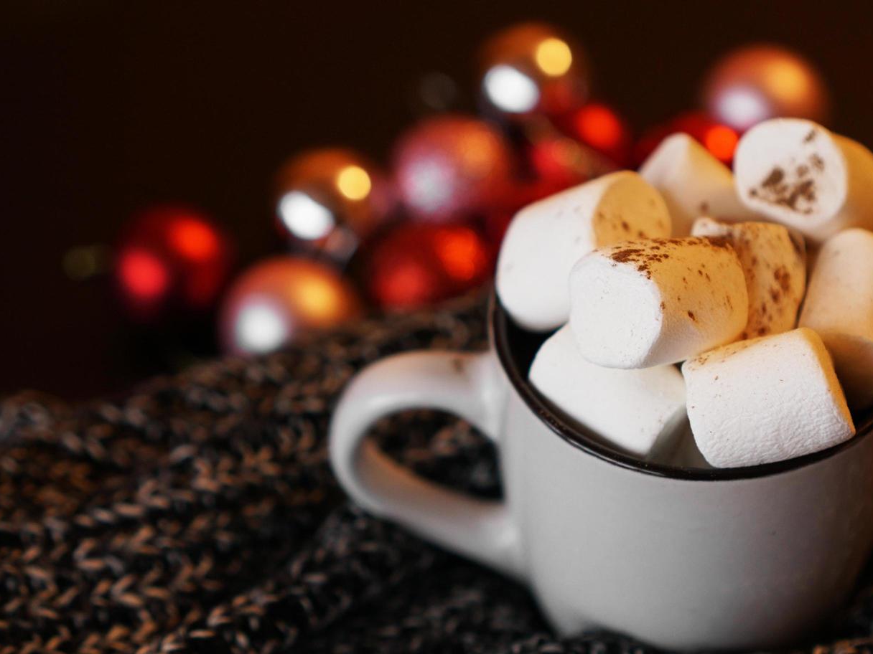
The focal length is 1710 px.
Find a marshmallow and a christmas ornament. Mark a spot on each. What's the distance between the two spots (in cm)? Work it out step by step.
Marshmallow: at (655, 301), depth ≈ 32.1 cm
Christmas ornament: at (283, 303), depth ≈ 50.9 cm
Difference in the image plane ≈ 9.8 cm
Depth difference = 50.9 - 32.1 = 18.8 cm
Straight-line distance = sqrt(difference in the image plane^2 + depth difference^2) = sqrt(9.8^2 + 18.8^2) = 21.2 cm
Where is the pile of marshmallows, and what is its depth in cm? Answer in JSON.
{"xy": [717, 298], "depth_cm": 33.2}
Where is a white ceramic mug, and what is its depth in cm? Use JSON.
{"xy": [630, 507], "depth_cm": 33.9}
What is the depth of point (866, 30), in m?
0.63
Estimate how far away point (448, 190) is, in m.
0.53
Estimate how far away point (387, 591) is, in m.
0.42
